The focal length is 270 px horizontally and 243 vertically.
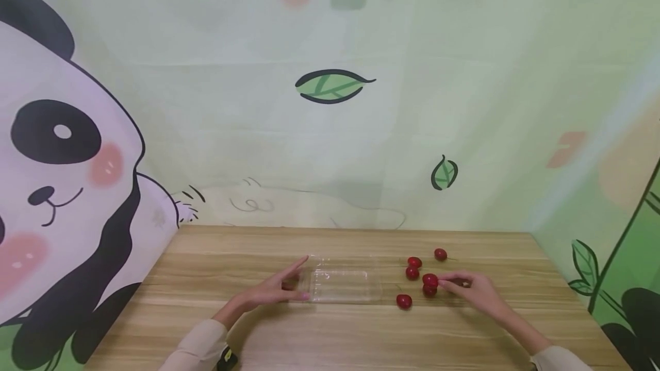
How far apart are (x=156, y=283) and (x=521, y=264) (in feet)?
2.913

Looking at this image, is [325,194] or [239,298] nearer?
[239,298]

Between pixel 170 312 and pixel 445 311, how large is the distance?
0.590m

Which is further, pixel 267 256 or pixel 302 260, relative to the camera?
pixel 267 256

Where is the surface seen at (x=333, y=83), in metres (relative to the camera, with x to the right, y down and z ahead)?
(-0.002, -0.199, 0.468)

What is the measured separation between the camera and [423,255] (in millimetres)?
706

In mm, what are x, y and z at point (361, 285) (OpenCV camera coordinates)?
(65, 262, 630)

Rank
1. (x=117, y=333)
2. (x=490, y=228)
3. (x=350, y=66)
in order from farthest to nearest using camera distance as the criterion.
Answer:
(x=490, y=228) > (x=117, y=333) > (x=350, y=66)

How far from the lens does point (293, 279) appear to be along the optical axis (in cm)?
61.4

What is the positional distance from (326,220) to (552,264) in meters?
0.578

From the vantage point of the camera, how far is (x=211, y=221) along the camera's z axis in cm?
77.2

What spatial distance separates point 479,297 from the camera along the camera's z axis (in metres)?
0.471

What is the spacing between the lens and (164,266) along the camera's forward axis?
662mm

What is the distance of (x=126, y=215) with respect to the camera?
1.869ft

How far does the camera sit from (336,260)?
0.642 meters

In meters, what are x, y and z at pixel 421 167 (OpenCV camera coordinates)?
(0.198, -0.046, 0.607)

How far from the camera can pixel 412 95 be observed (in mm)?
489

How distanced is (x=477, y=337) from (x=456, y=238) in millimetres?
288

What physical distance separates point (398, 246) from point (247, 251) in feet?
1.337

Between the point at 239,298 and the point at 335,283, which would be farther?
the point at 335,283

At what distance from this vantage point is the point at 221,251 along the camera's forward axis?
70.8 cm

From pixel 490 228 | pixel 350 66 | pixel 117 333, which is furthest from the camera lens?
pixel 490 228

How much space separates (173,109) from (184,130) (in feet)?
0.169
